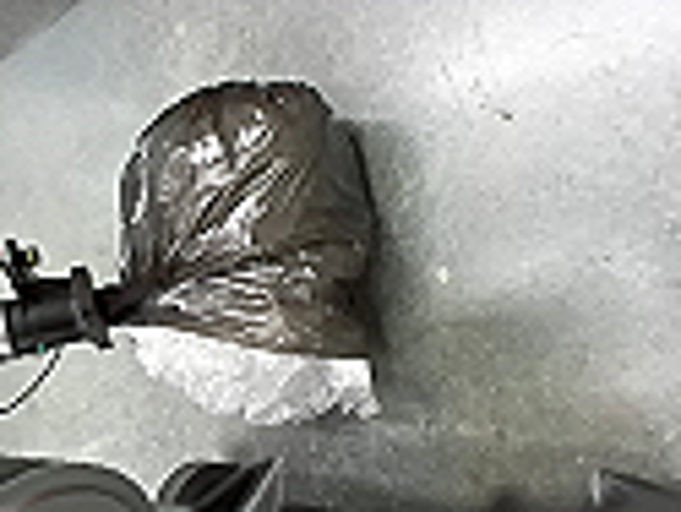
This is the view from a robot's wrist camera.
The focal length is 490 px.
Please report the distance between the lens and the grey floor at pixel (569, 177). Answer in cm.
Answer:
44.2
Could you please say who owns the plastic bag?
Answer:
I'm sorry, but I can't tell who owns it from the photo.
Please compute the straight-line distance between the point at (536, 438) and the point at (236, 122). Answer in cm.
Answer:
41.5
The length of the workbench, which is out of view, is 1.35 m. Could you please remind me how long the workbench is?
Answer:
The workbench is 1.35 m long.
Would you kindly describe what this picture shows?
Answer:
A shiny dark plastic bag with a crinkled whitish part along its lower edge rests on a pale speckled floor, with a black mechanical part touching it from the left.
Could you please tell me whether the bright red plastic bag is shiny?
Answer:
It's shiny, but dark brownish-black, not red.
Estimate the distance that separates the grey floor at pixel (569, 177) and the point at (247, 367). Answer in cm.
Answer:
35.0
